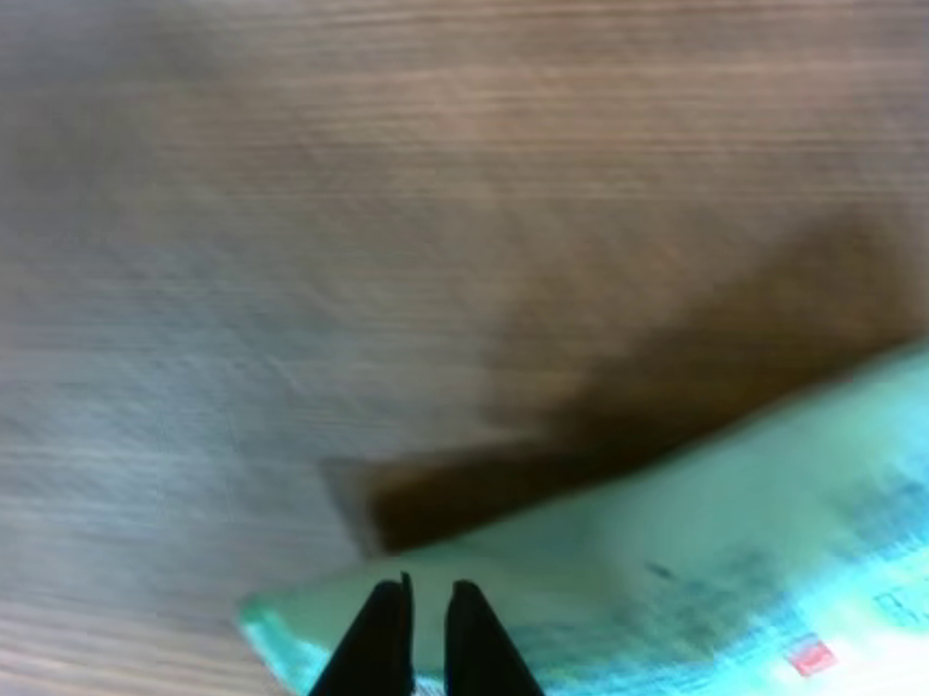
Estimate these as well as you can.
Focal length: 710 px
**Question:** Give the sideways, vertical and forward/back distances from the fingertips to the packet at [843, 583].
(A) right by 0.056 m, up by 0.004 m and forward by 0.001 m
(B) left by 0.056 m, up by 0.004 m and forward by 0.001 m
**Answer:** (A) right by 0.056 m, up by 0.004 m and forward by 0.001 m

